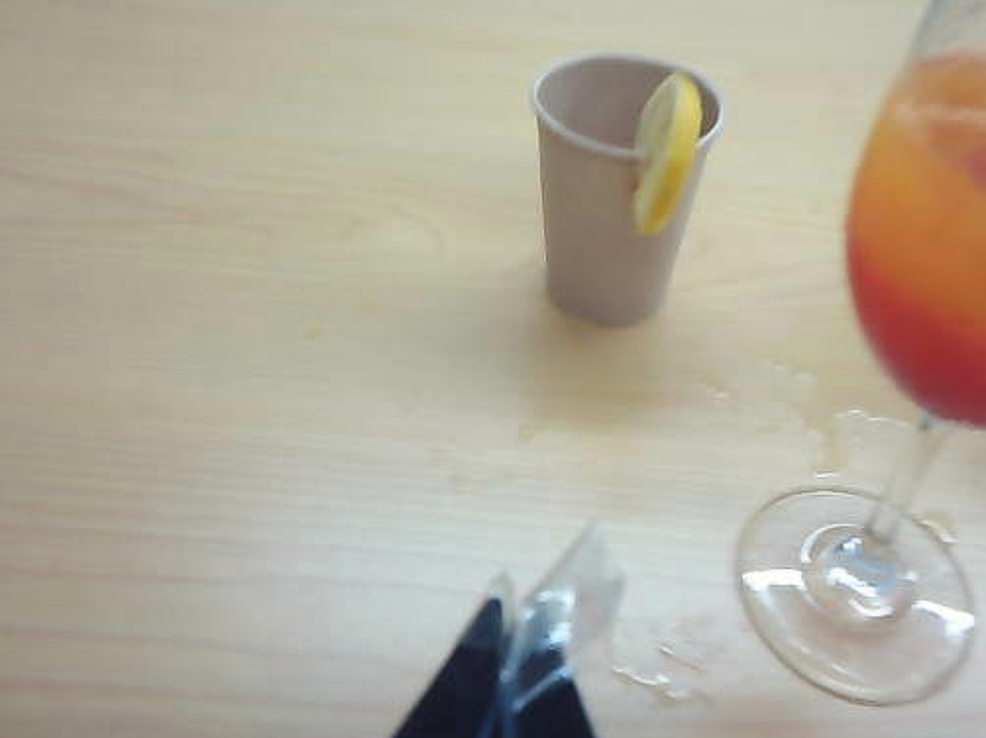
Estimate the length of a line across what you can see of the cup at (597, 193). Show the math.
Physical size ≈ 10.6 cm
Edges: (560, 306), (643, 58)
Apparent size = √((643 − 560)² + (306 − 58)²) = 262 px
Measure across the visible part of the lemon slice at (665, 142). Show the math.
Physical size ≈ 5.3 cm
Edges: (644, 233), (681, 74)
Apparent size = √((681 − 644)² + (233 − 74)²) = 163 px
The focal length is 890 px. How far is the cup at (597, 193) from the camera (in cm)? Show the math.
Distance = focal length × physical size / apparent size = 890 × 10.6 / 262 = 36.0 cm
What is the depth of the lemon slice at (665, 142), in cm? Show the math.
Distance = focal length × physical size / apparent size = 890 × 5.3 / 163 = 28.9 cm
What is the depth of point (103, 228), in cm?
39.0
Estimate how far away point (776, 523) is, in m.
0.301
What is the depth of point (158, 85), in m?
0.487
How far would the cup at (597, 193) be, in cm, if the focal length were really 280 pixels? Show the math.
Distance = focal length × physical size / apparent size = 280 × 10.6 / 262 = 11.3 cm
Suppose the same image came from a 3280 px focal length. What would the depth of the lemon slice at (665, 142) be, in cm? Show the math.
Distance = focal length × physical size / apparent size = 3280 × 5.3 / 163 = 106.7 cm
